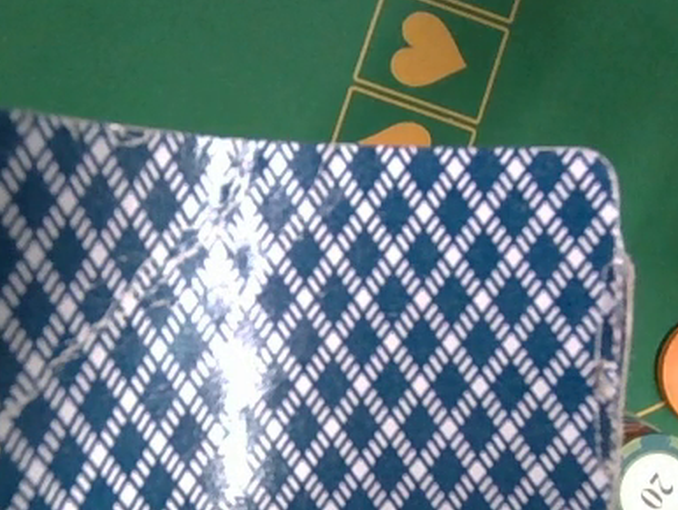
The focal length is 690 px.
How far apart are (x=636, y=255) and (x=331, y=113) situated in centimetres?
14.2

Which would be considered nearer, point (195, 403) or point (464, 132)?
point (195, 403)

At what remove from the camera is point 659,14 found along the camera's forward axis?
1.005 ft

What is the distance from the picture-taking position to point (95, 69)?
0.907 feet

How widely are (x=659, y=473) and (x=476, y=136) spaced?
0.146 meters

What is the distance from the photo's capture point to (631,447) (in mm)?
234

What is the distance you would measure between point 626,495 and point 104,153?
0.233 meters

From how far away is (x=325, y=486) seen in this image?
49mm

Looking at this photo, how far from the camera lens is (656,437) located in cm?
23.6

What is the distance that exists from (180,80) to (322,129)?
0.201 feet

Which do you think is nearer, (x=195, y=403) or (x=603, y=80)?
(x=195, y=403)

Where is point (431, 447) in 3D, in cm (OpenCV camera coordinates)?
(0.7, 1.4, 4.9)

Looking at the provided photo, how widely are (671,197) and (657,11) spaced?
0.263ft

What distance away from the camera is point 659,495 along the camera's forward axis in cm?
23.4

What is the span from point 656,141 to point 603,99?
0.029 m

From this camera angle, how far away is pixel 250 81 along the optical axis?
0.283 metres

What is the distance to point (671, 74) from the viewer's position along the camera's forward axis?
1.001 ft

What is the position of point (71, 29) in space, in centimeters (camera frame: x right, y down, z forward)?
(-10.9, -9.1, 27.6)

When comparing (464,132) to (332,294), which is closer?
(332,294)

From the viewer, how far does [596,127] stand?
0.983ft

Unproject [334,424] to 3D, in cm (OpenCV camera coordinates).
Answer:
(0.0, 1.2, 4.9)
